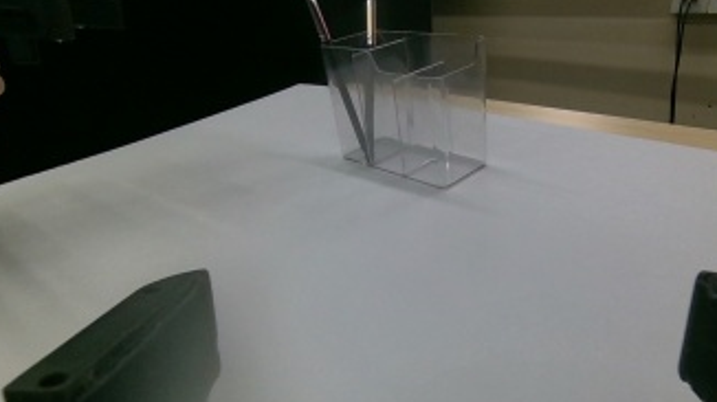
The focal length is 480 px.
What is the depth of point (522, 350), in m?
0.22
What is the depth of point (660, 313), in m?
0.23
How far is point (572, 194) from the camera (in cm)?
34.1
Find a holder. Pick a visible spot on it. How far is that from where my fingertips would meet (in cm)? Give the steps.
Where the fingertips would meet: at (441, 290), depth ≈ 11.2 cm
Holder: at (412, 99), depth ≈ 34.3 cm
Ahead = object depth - fingertip depth = 34.3 - 11.2 = 23.1 cm
Right of the fingertips ≈ -0.2 cm
Down from the fingertips ≈ -12.0 cm
Total distance = sqrt(ahead^2 + right^2 + down^2) = sqrt(23.1^2 + (-0.2)^2 + (-12.0)^2) = 26.0 cm
